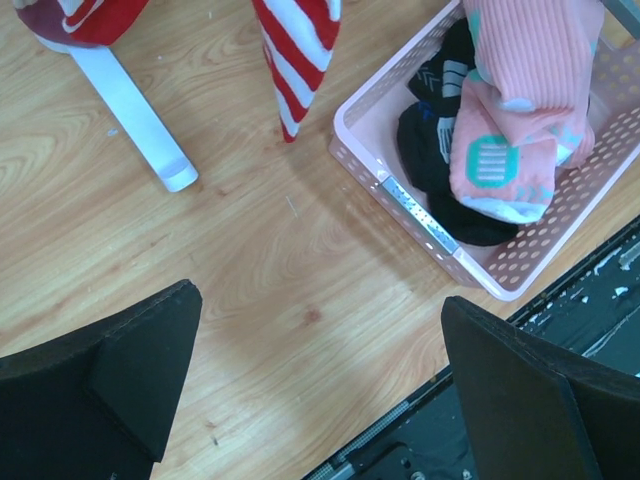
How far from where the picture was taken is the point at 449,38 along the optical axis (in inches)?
16.67

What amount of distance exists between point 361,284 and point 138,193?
22.1cm

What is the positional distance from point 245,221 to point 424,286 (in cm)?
18.3

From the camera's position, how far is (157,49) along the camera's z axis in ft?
1.315

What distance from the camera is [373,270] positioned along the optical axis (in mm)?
415

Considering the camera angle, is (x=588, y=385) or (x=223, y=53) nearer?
(x=588, y=385)

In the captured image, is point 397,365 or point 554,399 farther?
point 397,365

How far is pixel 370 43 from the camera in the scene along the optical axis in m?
0.437

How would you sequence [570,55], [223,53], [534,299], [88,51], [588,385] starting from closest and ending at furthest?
[588,385] → [570,55] → [88,51] → [223,53] → [534,299]

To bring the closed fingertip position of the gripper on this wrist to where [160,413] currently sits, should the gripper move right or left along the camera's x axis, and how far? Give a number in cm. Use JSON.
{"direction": "left", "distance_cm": 4.2}

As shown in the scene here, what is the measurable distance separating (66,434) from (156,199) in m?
0.338

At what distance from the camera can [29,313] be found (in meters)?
0.362

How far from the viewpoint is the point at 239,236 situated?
397mm

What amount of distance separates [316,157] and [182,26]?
0.177 metres

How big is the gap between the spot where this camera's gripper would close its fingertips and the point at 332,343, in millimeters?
265

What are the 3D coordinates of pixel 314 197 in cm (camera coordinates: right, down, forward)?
(-0.5, -4.0, 41.3)

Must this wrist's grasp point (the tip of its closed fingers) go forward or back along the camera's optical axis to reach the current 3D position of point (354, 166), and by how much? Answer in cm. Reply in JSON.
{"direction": "forward", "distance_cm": 24.5}

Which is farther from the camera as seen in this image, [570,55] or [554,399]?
[570,55]

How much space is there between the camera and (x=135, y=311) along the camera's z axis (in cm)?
11.4

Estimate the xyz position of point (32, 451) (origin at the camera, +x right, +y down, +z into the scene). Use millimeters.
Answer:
(-44, 33, 66)

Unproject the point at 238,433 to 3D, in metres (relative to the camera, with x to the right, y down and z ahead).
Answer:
(-0.073, 0.172, 0.381)

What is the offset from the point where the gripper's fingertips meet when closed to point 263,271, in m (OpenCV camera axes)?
(-0.051, 0.009, 0.249)

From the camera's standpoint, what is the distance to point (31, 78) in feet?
1.246

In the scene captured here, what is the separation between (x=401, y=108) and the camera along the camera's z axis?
1.412ft

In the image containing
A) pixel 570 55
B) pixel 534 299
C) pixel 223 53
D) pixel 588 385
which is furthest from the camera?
pixel 534 299

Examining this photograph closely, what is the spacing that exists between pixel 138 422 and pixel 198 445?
0.310 meters

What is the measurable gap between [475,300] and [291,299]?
0.606ft
